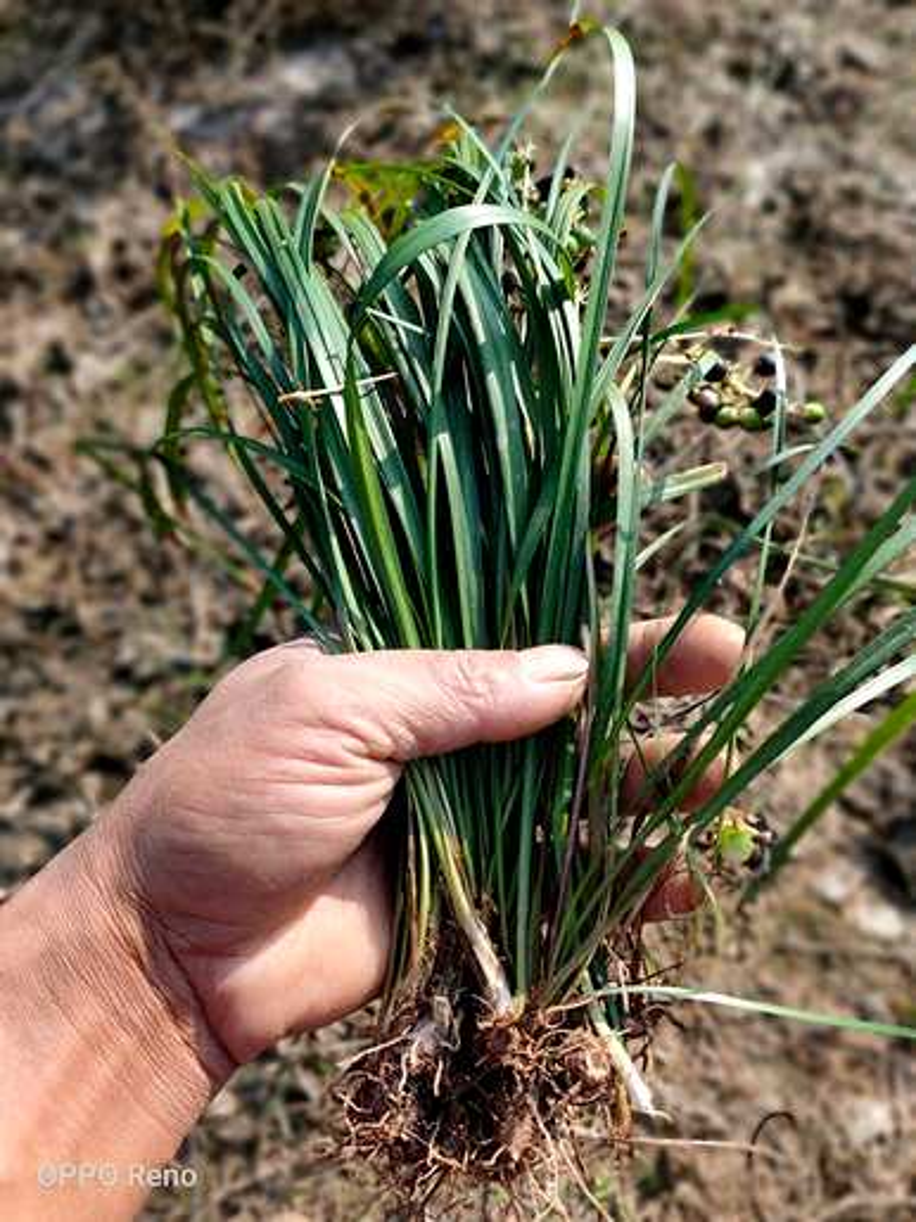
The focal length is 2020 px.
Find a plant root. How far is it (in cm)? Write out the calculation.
Pixel: (475, 1097)
Edges: (342, 1116), (620, 1076)
Size in the image = sqrt((620 - 342)^2 + (1116 - 1076)^2) = 281 px
True size: about 7.6 cm
Depth = focal length * true size / size in the image = 2020 * 7.6 / 281 = 54.6 cm
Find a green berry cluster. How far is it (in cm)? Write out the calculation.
Pixel: (743, 395)
Edges: (687, 357), (824, 418)
Size in the image = sqrt((824 - 687)^2 + (418 - 357)^2) = 150 px
True size: about 4.2 cm
Depth = focal length * true size / size in the image = 2020 * 4.2 / 150 = 56.6 cm
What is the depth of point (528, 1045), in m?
0.539
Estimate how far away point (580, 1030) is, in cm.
54.5
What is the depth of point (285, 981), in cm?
57.5
